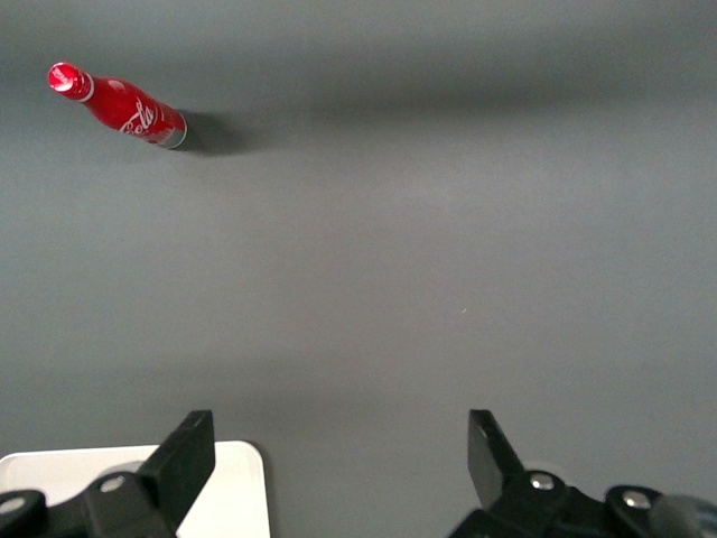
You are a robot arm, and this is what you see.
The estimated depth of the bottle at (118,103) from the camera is 44 centimetres.
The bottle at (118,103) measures 5 centimetres across.
